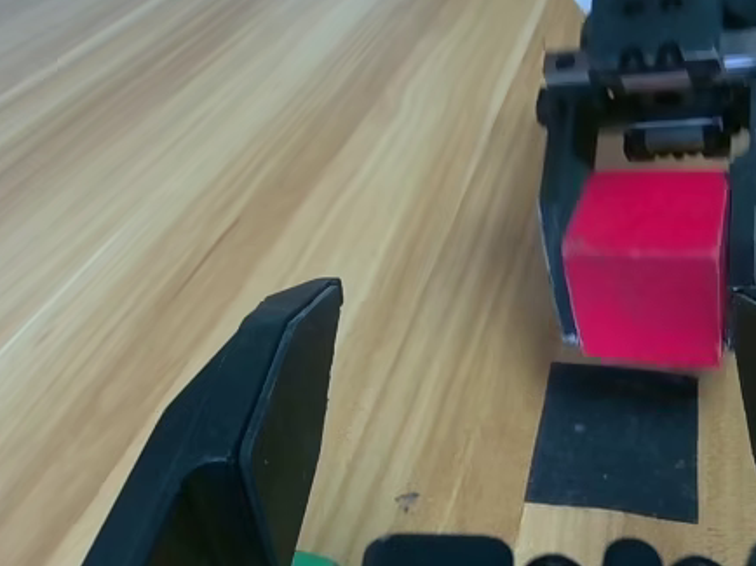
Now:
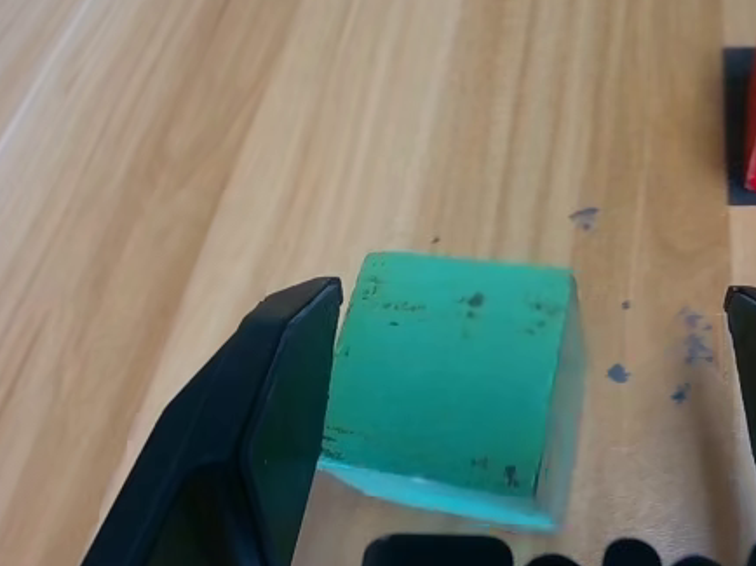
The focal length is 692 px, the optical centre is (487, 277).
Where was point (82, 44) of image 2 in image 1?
[65, 305]
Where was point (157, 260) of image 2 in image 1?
[55, 502]
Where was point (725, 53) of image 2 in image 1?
[554, 370]
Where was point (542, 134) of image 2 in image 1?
[392, 426]
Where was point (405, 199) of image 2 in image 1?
hidden
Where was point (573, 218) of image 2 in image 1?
[396, 504]
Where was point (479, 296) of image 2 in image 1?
out of view
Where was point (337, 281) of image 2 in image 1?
on the gripper
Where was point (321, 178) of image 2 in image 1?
hidden
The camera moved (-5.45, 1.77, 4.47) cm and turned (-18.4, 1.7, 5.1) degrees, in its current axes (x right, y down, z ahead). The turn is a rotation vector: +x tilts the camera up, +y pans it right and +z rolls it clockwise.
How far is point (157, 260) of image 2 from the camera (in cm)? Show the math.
Same point in image 1: (55, 502)
Lens distortion: small
Corrected for the turn = (55, 502) rotated by (18.4, -1.7, -5.1) degrees = (63, 311)
Disparity in x = 63 - 157 = -94 px
Pixels from centre = 63 - 487 = -424 px
Depth = (focal length * move right - pixels from centre * move ahead) / disparity = (692 * (-5.45) - (-424) * 4.47) / (-94) = (-3771.4 - (-1895.28)) / (-94) = -1876.12 / (-94) = 20.0 cm
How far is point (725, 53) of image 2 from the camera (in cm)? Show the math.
Same point in image 1: (554, 370)
Lens distortion: small
Corrected for the turn = (554, 370) rotated by (18.4, -1.7, -5.1) degrees = (532, 140)
Disparity in x = 532 - 725 = -193 px
Pixels from centre = 532 - 487 = 45 px
Depth = (focal length * move right - pixels from centre * move ahead) / disparity = (692 * (-5.45) - 45 * 4.47) / (-193) = (-3771.4 - 201.15) / (-193) = -3972.55 / (-193) = 20.6 cm
